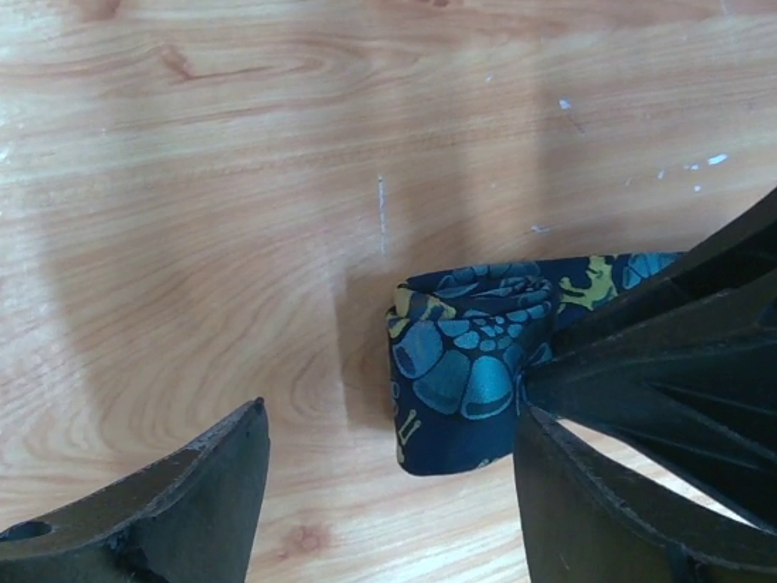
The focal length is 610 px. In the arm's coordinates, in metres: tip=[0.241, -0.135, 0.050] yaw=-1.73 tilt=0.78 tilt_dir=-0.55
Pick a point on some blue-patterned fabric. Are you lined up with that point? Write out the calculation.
Blue-patterned fabric: pixel (475, 318)
Spot straight below the gripper: (343, 378)
Gap right in the picture ~ 0.027 m
Gap up in the picture ~ 0.022 m
Picture right, in the arm's axes = (cos(yaw), sin(yaw)) = (cos(-1.73), sin(-1.73)) = (-0.159, -0.987)
Picture up, in the arm's axes = (-sin(yaw), cos(yaw)) = (0.987, -0.159)
Move = gap right * picture right + gap up * picture up = 0.027 * (-0.159, -0.987) + 0.022 * (0.987, -0.159) = (0.017, -0.030) m
Target = tip + move = (0.241, -0.135) + (0.017, -0.030) = (0.258, -0.165) m
Distance to move = sqrt(0.017**2 + (-0.030)**2) = 0.034 m
Lined up (within 0.02 m)? 0.034 >= 0.02, so no
